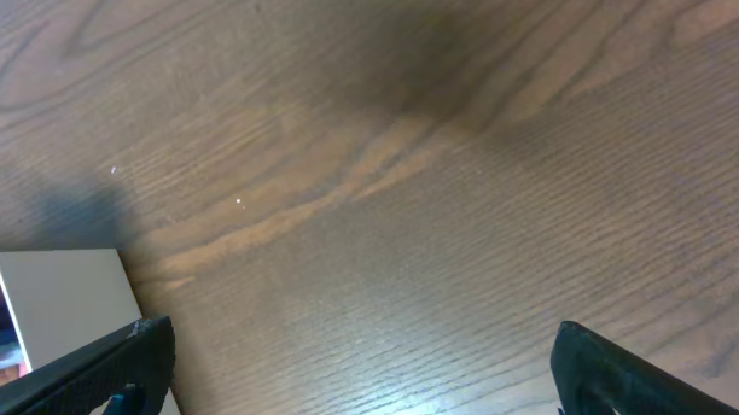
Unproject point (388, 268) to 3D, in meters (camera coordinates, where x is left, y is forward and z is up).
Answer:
(-0.013, 0.270, -0.042)

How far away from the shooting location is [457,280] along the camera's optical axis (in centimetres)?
26.0

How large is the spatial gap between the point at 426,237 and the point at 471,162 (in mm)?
58

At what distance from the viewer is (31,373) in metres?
0.06

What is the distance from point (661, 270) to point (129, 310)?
0.37 m

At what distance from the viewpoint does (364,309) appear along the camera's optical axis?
0.892ft

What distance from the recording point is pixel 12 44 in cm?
36.1

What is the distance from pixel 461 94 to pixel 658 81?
0.12 m

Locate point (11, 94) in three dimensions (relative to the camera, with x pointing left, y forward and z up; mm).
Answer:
(339, 358, 107)

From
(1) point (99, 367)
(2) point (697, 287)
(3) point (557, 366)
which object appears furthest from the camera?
(2) point (697, 287)

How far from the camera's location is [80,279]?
27.3cm

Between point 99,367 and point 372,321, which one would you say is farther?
point 372,321

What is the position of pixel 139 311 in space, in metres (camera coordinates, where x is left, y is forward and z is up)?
(0.185, 0.307, -0.084)

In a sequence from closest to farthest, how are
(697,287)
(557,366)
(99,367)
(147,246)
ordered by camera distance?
(99,367) → (557,366) → (697,287) → (147,246)

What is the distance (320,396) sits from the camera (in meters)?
0.27

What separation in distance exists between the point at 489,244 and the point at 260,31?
0.24 meters

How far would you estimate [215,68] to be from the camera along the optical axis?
311 mm

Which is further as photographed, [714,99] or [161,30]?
[161,30]

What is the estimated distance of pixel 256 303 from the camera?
28.9cm

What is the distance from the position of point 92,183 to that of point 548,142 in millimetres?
363

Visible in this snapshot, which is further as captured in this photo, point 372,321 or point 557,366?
point 372,321

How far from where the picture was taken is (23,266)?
0.790 feet

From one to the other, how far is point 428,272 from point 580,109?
0.467 ft
